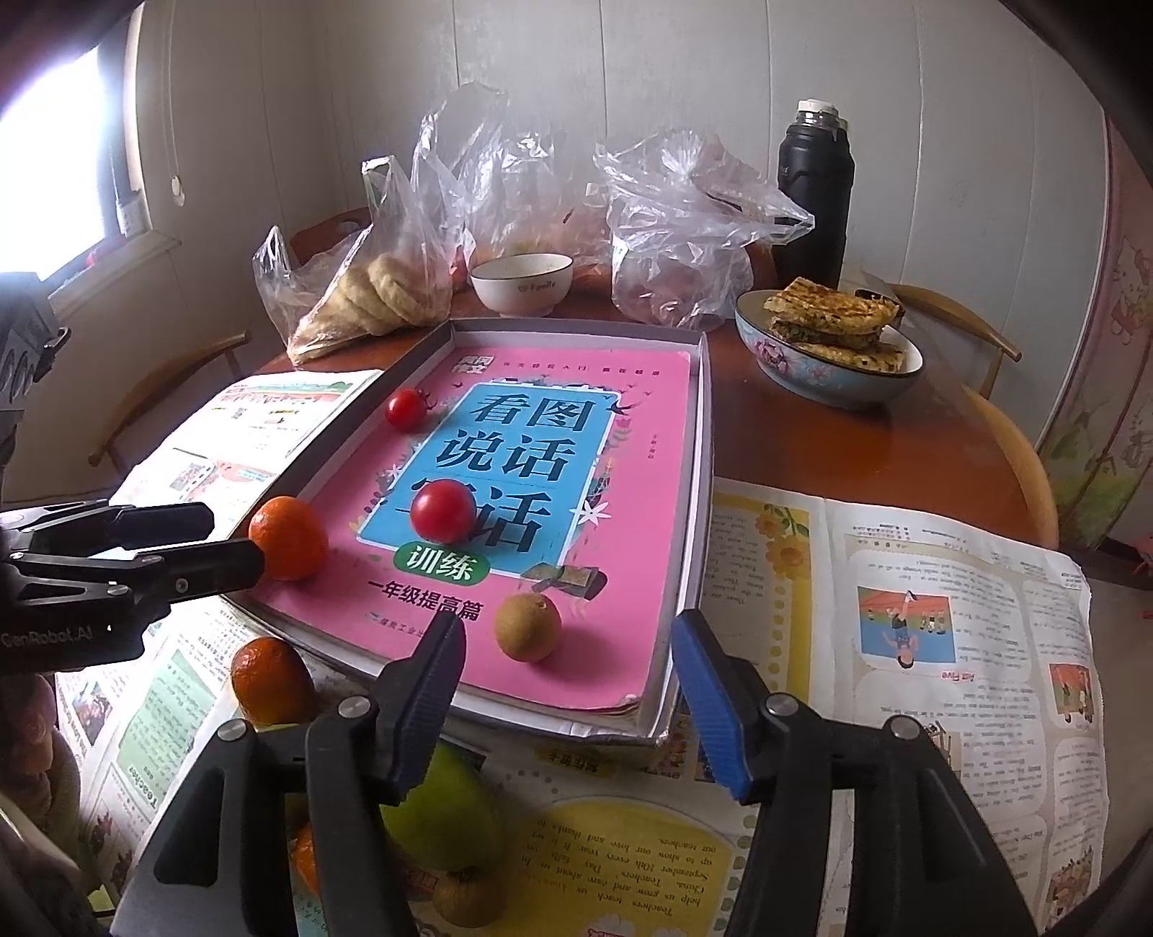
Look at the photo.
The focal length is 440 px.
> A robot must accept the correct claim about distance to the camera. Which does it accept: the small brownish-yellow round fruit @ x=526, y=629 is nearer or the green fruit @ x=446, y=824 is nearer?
the green fruit is nearer
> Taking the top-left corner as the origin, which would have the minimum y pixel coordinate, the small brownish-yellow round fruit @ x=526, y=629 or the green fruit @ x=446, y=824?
the small brownish-yellow round fruit
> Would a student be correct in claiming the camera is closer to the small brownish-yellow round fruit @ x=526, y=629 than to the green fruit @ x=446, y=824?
no
